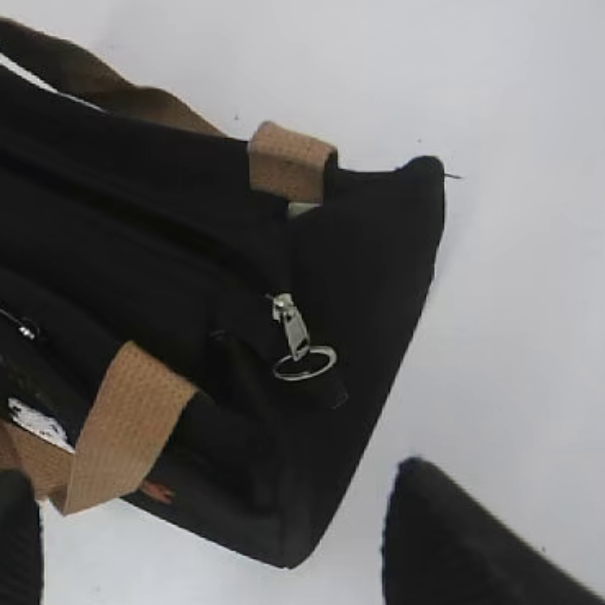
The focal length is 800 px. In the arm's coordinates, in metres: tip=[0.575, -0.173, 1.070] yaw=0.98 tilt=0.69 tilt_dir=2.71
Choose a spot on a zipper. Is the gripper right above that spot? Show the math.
Zipper: pixel (294, 335)
Where the gripper would land: (279, 556)
Offset right in the picture: about 0.012 m
Offset up in the picture: about 0.067 m
Picture right, in the arm's axes = (cos(yaw), sin(yaw)) = (cos(0.98), sin(0.98)) = (0.557, 0.830)
Picture up, in the arm's axes = (-sin(yaw), cos(yaw)) = (-0.830, 0.557)
Move = offset right * picture right + offset up * picture up = 0.012 * (0.557, 0.830) + 0.067 * (-0.830, 0.557) = (-0.049, 0.047) m
Target = tip + move = (0.575, -0.173) + (-0.049, 0.047) = (0.526, -0.126) m
Distance to move = sqrt((-0.049)^2 + 0.047^2) = 0.068 m
Lined up (within 0.02 m)? 0.068 >= 0.02, so no
